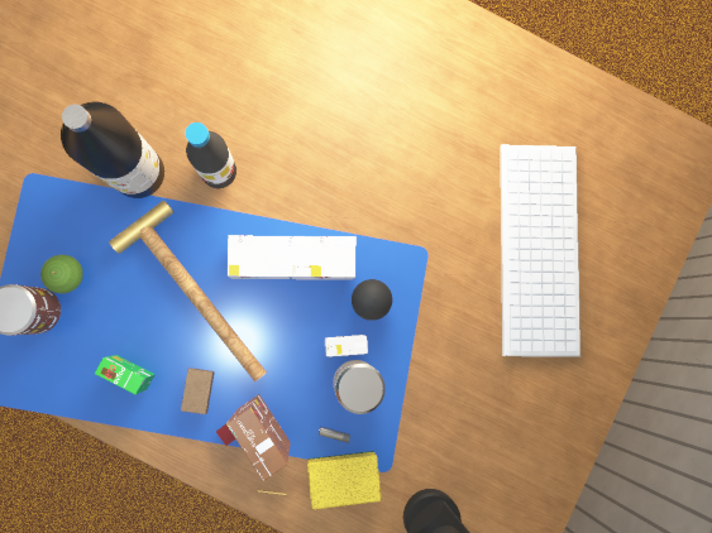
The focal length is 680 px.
Input: how far the bottle at pixel [210, 155] from the keyboard at pixel [539, 251]
Roughly is fine.
Output: 56 cm
Input: Would you say the point at [315, 197] lies more than 190 cm from where the camera is? Return a boolean.
Output: false
Input: How distant is the box at pixel [197, 390] from the point at [81, 279]? Roughly is fine.
Output: 26 cm
